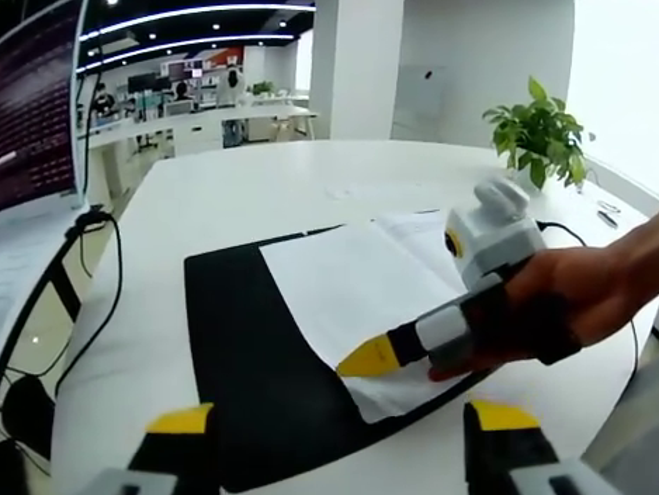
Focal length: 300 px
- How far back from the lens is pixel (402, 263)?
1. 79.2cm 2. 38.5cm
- 2.
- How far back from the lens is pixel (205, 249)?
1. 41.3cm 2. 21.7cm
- 1.
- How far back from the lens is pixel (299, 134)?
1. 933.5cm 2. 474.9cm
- 2.
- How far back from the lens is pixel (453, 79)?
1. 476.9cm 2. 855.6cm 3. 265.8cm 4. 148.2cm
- 3.
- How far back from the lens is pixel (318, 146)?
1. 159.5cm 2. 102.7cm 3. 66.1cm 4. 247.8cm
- 2.
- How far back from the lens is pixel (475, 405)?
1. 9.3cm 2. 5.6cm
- 1.
